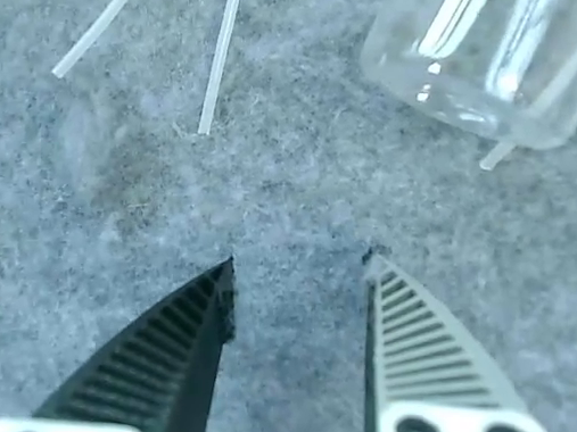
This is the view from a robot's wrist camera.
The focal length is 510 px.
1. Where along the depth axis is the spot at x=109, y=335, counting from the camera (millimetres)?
145mm
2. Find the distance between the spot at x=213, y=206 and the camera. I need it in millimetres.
135mm
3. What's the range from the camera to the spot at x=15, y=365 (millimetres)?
153mm
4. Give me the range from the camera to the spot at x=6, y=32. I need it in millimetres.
148mm
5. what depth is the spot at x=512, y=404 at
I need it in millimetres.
82mm
